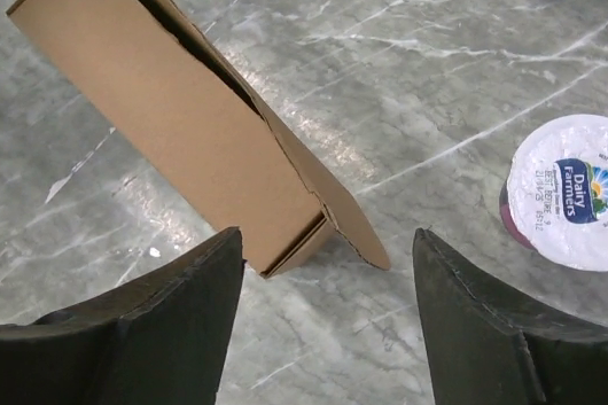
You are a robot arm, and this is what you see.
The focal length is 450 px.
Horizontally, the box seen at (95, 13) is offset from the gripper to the left.
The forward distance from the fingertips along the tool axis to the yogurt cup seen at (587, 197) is 4.8 cm.
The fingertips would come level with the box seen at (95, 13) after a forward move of 11.4 cm.
